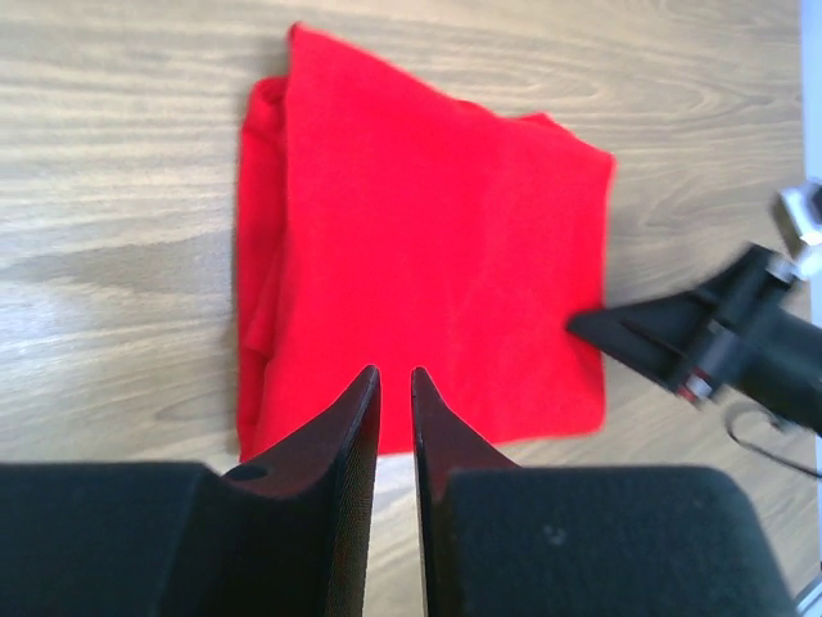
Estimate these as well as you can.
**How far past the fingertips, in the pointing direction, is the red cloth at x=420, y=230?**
approx. 14.0 cm

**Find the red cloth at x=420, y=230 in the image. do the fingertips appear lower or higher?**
lower

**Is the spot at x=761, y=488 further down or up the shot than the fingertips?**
down

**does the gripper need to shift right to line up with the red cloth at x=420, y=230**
yes

